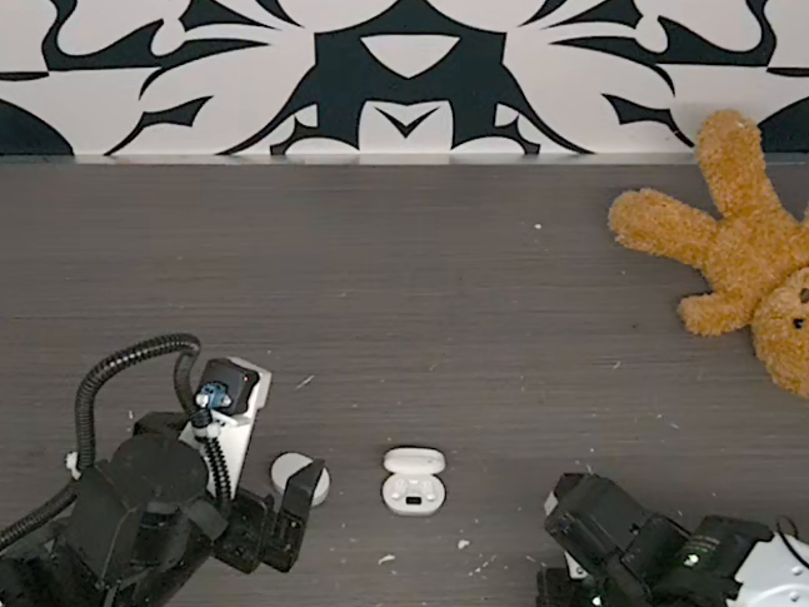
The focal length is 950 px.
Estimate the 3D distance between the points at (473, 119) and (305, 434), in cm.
48.9
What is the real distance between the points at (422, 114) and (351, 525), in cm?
55.4
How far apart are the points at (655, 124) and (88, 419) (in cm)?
95.3
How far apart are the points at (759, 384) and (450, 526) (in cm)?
38.3
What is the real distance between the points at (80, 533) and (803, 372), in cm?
77.8
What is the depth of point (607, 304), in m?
1.098
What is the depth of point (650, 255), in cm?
111.8
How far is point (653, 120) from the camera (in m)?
1.246
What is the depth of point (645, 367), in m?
1.051
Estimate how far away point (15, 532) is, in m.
0.554
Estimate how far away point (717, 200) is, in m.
1.091
